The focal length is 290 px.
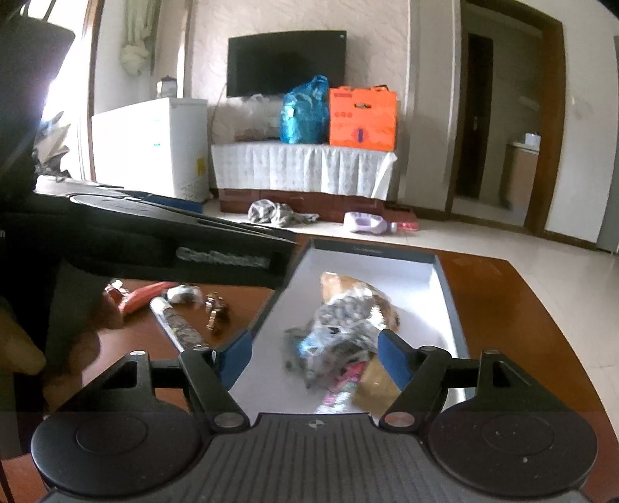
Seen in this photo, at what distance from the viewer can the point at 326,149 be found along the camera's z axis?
1585mm

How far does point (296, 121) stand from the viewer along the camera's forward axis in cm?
158.8

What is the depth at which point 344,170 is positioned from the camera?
1623mm

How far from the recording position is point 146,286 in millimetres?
294

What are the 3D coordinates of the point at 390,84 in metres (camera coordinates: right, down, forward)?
(0.525, -1.235, 1.636)

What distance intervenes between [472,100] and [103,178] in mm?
3482

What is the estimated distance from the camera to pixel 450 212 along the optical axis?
194.2cm

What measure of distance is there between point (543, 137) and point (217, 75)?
104.76 inches

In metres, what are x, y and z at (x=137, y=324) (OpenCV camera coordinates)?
(-0.186, 0.063, 0.256)

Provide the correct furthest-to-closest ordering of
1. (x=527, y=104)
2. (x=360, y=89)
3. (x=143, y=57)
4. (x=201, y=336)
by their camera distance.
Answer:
(x=527, y=104), (x=143, y=57), (x=360, y=89), (x=201, y=336)

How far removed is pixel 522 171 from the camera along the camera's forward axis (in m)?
2.141

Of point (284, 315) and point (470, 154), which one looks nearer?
point (284, 315)

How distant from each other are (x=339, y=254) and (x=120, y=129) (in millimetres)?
1961

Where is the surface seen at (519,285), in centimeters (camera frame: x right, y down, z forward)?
(30.0, 3.1, 33.9)

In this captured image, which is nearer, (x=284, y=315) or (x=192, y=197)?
(x=284, y=315)

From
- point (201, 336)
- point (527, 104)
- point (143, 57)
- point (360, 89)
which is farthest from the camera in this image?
point (527, 104)

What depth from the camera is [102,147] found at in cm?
153.1

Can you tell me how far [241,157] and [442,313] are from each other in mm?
1729

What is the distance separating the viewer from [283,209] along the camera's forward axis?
1775mm

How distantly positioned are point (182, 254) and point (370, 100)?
63.63 inches

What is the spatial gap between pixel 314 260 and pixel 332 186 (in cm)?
142.2

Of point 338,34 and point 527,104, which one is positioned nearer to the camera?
point 338,34

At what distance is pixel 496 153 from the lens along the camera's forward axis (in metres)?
2.478
